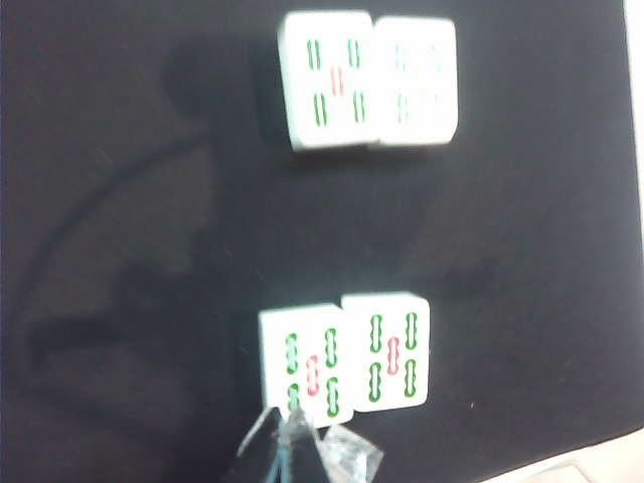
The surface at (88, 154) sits 0.17 meters from the camera.
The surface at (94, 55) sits 0.17 meters from the camera.
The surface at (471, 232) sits 0.22 meters from the camera.
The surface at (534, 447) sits 0.24 meters from the camera.
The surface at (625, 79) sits 0.24 meters from the camera.
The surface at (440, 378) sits 0.22 meters from the camera.
